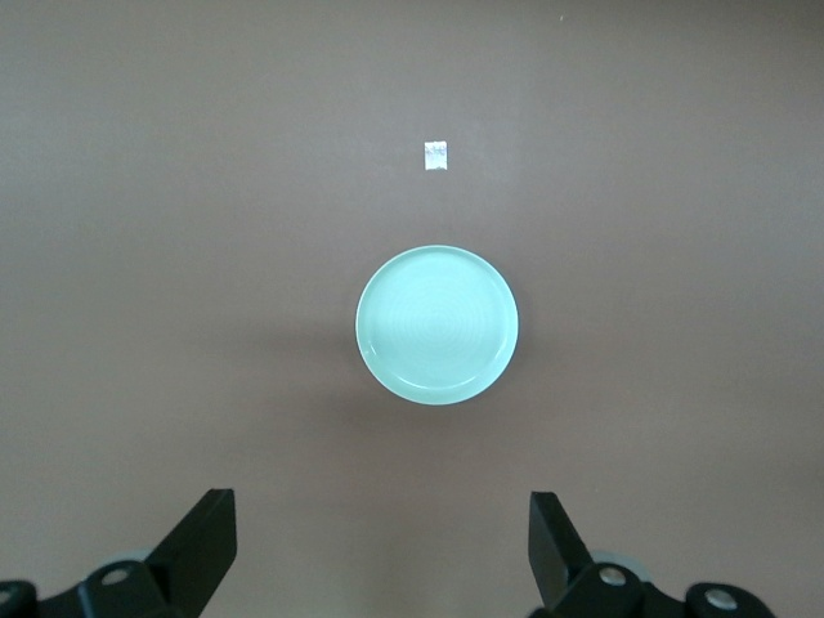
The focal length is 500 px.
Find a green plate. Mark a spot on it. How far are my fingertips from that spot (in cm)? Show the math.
Where the fingertips would meet: pixel (384, 503), depth ≈ 16.4 cm
Green plate: pixel (435, 322), depth ≈ 58.3 cm
Forward = object depth - fingertip depth = 58.3 - 16.4 = 41.9 cm
Right of the fingertips ≈ 3.3 cm
Down from the fingertips ≈ -5.3 cm
Straight-line distance = √(forward² + right² + down²) = √(41.9² + 3.3² + (-5.3)²) = 42.4 cm
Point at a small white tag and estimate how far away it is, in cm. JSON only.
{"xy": [433, 148], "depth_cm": 55.0}
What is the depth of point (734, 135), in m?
0.547
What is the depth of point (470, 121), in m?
0.545
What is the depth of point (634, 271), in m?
0.573
